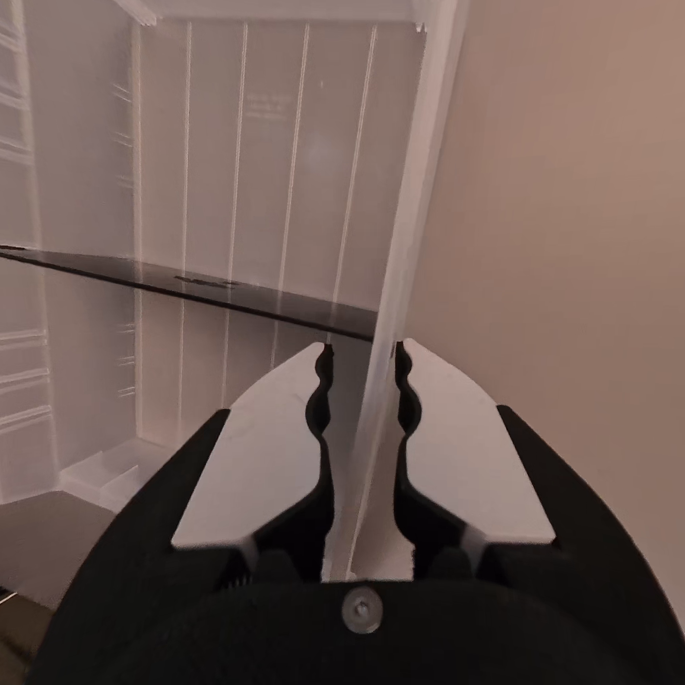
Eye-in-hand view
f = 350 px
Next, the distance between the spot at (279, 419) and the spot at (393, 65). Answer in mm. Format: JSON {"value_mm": 175}
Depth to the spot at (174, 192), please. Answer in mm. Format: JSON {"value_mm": 227}
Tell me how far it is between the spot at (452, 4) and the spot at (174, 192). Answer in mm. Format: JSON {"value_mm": 185}
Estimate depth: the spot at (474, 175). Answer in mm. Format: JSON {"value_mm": 168}
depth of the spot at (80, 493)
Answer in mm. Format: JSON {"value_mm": 228}
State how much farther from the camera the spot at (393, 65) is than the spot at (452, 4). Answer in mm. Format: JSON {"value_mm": 77}
